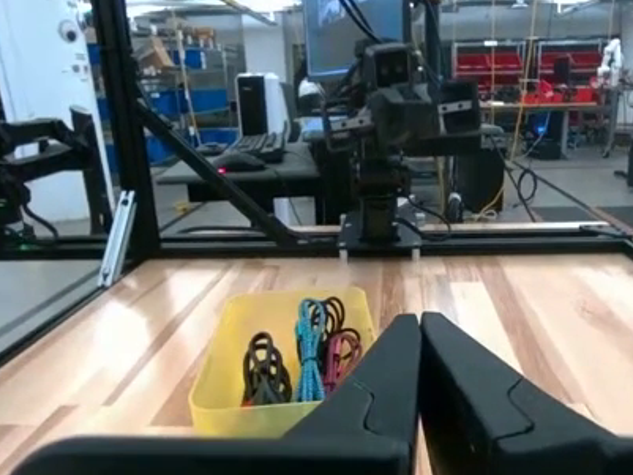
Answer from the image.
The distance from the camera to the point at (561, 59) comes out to 4687 millimeters.
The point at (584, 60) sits 4711 millimeters from the camera.
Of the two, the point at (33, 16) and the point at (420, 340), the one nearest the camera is the point at (420, 340).
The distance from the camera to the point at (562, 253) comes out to 729 millimeters.
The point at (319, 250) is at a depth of 781 millimeters.
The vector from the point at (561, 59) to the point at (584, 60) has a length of 255 millimeters.
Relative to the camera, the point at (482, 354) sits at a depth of 80 millimeters.
